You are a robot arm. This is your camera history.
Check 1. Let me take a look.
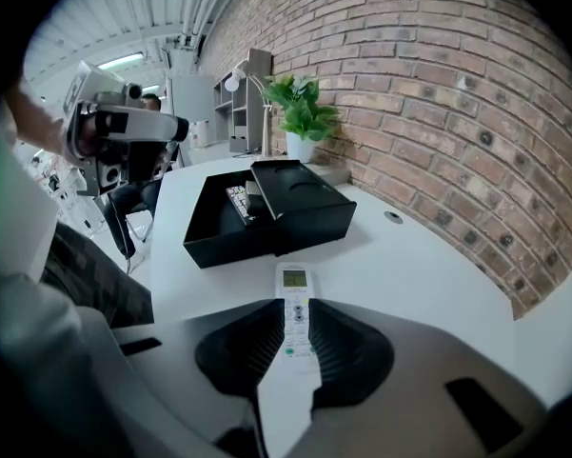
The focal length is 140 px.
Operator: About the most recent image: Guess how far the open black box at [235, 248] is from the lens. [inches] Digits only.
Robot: 8.0
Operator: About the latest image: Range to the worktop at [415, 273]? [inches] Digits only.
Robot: 8.0
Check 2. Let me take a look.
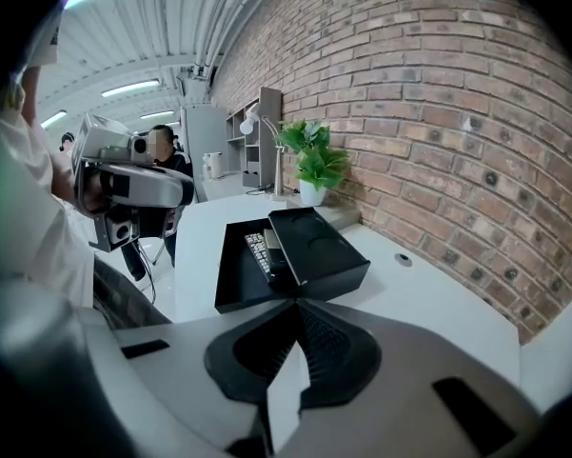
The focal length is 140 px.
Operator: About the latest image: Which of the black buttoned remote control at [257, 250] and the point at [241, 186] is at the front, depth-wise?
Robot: black buttoned remote control at [257, 250]
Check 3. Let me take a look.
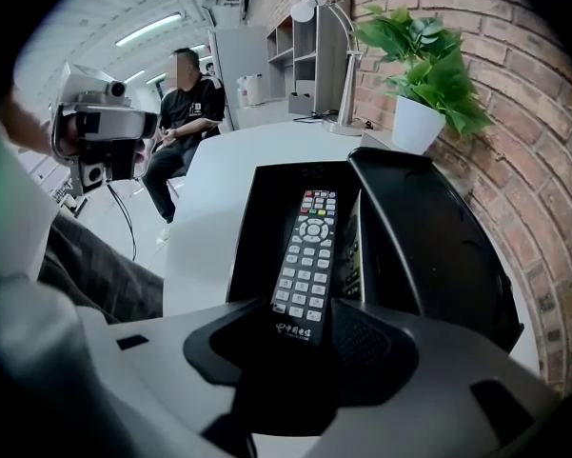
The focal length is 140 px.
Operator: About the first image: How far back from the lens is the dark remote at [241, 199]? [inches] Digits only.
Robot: 12.0
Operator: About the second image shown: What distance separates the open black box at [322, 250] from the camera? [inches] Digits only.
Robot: 10.7
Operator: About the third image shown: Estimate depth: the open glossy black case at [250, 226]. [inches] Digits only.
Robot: 5.4
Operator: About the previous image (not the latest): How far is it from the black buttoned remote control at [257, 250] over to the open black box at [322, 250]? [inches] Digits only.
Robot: 5.9
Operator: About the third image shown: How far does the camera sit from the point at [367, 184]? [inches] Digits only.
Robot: 4.9
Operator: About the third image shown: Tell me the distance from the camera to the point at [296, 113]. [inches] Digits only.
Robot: 23.6
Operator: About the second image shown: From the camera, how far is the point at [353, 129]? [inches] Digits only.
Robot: 16.5
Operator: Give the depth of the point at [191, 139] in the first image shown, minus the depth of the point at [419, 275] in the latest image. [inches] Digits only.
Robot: 34.6
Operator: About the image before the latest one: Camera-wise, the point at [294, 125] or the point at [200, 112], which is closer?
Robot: point at [294, 125]
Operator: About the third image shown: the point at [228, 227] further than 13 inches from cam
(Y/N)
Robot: N
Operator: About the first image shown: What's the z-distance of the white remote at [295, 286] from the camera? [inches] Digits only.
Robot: 6.9
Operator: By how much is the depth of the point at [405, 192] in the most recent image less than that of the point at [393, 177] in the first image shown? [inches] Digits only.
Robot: 9.3
